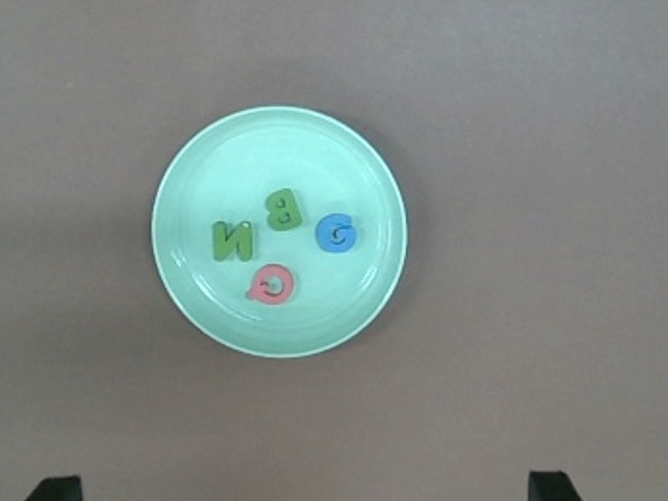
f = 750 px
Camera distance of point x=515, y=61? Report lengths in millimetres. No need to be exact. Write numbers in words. Five hundred seventy-five millimetres
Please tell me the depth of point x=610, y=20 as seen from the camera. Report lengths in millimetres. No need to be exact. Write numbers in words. Five hundred sixty-five millimetres
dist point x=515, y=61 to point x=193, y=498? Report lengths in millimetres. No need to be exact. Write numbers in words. Four hundred fifty-two millimetres
